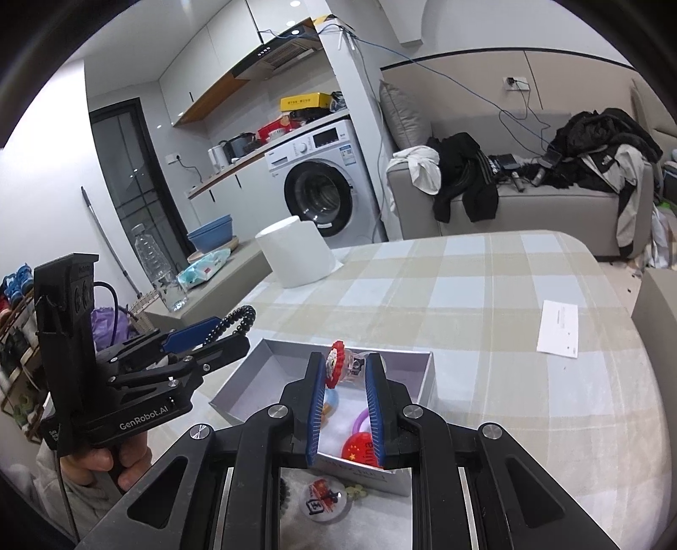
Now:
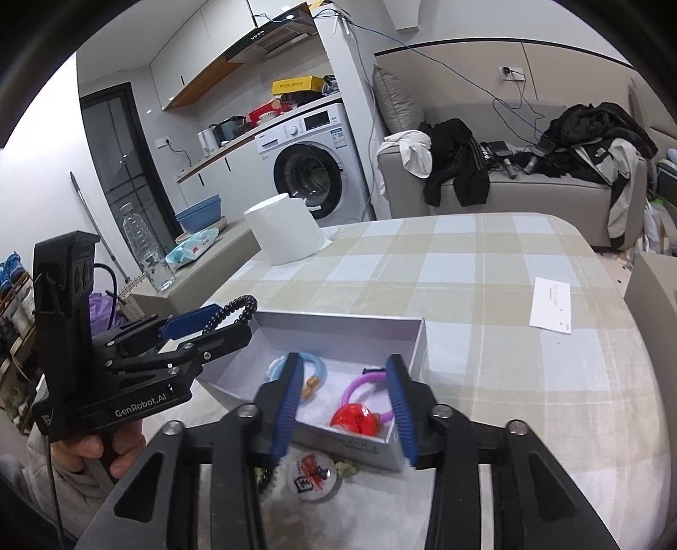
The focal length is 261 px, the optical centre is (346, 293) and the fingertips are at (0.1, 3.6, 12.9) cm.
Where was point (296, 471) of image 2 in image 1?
[308, 494]
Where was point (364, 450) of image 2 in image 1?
[373, 478]
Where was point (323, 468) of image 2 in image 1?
[334, 492]
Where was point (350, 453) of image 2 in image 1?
[360, 479]
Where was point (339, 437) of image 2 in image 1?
[350, 467]
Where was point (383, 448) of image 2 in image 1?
[391, 477]
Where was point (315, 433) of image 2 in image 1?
[327, 462]
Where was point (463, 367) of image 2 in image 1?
[470, 395]
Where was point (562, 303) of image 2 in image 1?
[570, 326]
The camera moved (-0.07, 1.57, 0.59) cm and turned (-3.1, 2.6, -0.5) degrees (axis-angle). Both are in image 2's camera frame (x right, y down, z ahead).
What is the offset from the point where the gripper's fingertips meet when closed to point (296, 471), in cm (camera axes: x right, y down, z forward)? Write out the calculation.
Match in image 1: (308, 494)
Lens distortion: too large to triangulate
Depth: about 16.5 cm
Right of the camera: about -3.8 cm
Down from the camera: about 13.8 cm
From the fingertips = (right, down, depth) - fingertips = (-3.8, 13.8, 16.5) - (0.1, 3.6, 12.9) = (-3.9, 10.2, 3.6) cm
If I closed now, would that point be between the fingertips? no
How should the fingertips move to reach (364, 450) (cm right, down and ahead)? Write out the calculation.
Match in image 1: (373, 478)
Lens distortion: too large to triangulate
Depth: about 13.5 cm
Right of the camera: about 1.1 cm
Down from the camera: about 9.3 cm
From the fingertips = (right, down, depth) - fingertips = (1.1, 9.3, 13.5) - (0.1, 3.6, 12.9) = (1.0, 5.7, 0.6) cm
If I closed now, would that point be between the fingertips? no
